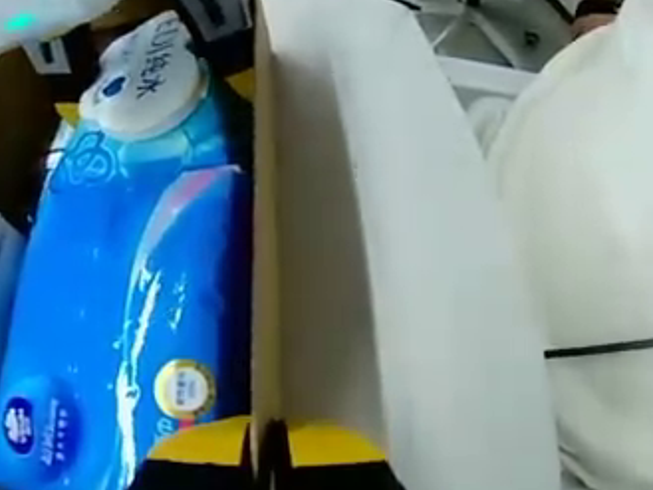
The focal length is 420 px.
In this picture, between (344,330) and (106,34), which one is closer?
(344,330)

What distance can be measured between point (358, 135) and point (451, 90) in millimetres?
79

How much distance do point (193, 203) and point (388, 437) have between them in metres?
0.123

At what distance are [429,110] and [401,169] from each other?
0.054 metres

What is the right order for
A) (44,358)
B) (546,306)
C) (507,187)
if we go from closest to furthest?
(44,358) < (546,306) < (507,187)

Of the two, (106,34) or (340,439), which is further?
(106,34)

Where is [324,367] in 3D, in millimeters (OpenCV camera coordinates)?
(0, 54, 178)

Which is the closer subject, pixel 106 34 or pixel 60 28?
pixel 60 28

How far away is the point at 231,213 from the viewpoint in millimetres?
151

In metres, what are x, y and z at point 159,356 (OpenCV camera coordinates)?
(-0.051, 0.035, 0.120)

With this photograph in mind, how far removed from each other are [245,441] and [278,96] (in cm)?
22.5

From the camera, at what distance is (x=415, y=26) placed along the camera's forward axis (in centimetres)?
29.9

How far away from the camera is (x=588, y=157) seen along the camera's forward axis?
0.209 metres

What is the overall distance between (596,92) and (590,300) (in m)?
0.132

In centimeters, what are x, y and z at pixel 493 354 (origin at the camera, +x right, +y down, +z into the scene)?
(7.8, 4.9, 17.7)

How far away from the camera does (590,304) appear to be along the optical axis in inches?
7.44

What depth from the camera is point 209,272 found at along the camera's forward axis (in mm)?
137

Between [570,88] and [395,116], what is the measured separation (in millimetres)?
128

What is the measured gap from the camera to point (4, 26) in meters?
0.084

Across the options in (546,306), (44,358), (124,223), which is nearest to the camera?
(44,358)

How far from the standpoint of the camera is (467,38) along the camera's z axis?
129.2 cm

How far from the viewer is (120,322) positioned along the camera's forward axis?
12.5cm

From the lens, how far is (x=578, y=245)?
20.1 centimetres
